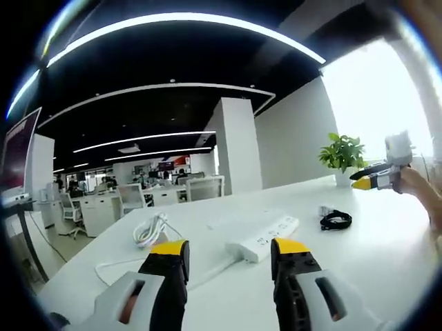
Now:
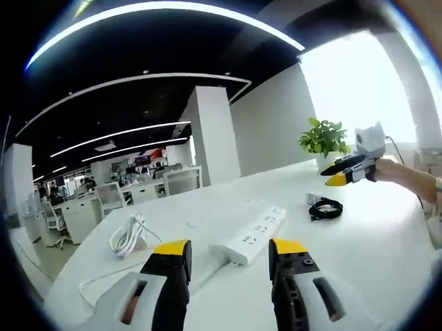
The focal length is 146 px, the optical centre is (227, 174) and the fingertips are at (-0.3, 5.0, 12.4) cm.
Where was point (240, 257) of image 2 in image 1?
[252, 255]
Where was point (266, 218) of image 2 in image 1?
[280, 225]
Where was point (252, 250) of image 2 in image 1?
[263, 250]
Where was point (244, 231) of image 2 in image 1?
[258, 234]
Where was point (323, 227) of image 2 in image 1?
[332, 237]
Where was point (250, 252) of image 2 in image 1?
[261, 252]
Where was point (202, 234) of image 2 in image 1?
[219, 235]
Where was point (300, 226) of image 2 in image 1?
[310, 235]
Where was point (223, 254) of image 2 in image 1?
[238, 251]
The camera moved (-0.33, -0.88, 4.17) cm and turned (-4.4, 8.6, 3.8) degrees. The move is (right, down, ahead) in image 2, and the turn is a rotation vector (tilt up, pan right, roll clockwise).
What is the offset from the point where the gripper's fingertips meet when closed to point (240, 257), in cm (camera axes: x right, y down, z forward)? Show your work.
In image 1: (252, 255)
Lens distortion: large, but it mostly cancels out here
Corrected for the turn = (252, 255) rotated by (4.4, -8.6, -3.8) degrees = (234, 239)
Shift in y = 239 − 257 = -18 px
Pixels from centre = 239 − 174 = 65 px
Depth = (focal length × move down − pixels from centre × move ahead) / shift = (146 × (-0.88) − 65 × 4.17) / (-18) = (-128.48 − 271.05) / (-18) = -399.53 / (-18) = 22.2 cm
Right of the camera ≈ 2.2 cm
Down from the camera ≈ 14.3 cm
From the fingertips = (right, down, depth) − fingertips = (2.2, 14.3, 22.2) − (-0.3, 5.0, 12.4) = (2.5, 9.3, 9.8) cm
If I closed now, would that point be between the fingertips? no
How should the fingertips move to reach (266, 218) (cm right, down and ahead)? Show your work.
In image 1: (280, 225)
Lens distortion: too large to triangulate
Estimated depth ≈ 32.1 cm
Right of the camera ≈ 9.1 cm
Down from the camera ≈ 10.2 cm
From the fingertips = (right, down, depth) − fingertips = (9.1, 10.2, 32.1) − (-0.3, 5.0, 12.4) = (9.4, 5.2, 19.7) cm
If I closed now, would that point be between the fingertips? no
